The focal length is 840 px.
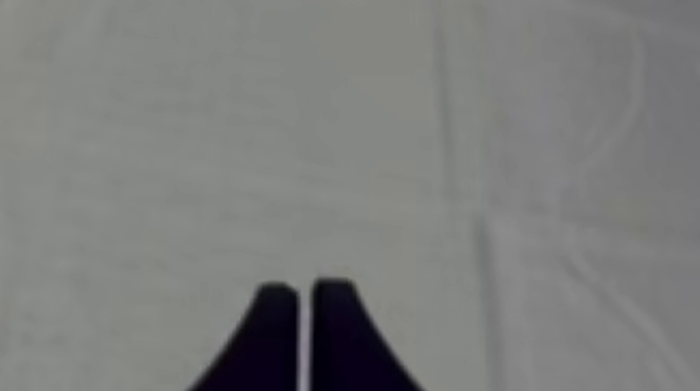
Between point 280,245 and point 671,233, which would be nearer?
point 280,245

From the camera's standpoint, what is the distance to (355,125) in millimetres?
374

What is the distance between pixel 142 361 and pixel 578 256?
0.191 m

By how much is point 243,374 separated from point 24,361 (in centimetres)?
20.9

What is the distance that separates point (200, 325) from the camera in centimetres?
29.1

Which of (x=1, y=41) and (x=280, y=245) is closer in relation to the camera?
(x=280, y=245)

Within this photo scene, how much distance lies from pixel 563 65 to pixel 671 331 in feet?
0.539

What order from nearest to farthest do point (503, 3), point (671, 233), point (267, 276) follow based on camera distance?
1. point (267, 276)
2. point (671, 233)
3. point (503, 3)

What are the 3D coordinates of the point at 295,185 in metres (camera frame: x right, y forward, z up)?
(-0.023, 0.345, 0.004)

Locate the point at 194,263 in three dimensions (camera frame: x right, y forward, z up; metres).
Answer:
(-0.058, 0.308, -0.025)

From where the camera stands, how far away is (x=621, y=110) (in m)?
0.427

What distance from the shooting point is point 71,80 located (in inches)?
13.85

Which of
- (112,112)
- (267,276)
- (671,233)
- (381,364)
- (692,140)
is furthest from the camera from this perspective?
(692,140)

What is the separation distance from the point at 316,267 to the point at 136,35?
147 mm

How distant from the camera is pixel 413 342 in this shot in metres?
0.312

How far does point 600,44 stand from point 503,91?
89 mm

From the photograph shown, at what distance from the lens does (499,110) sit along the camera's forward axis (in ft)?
1.328

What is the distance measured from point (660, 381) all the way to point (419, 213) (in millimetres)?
125

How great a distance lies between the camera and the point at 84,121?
33.9cm

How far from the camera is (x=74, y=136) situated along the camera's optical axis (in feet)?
1.095

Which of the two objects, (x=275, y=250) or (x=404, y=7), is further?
(x=404, y=7)

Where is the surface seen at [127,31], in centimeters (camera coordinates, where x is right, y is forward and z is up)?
(-10.5, 37.9, 7.7)

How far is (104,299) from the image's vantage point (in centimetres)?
28.9
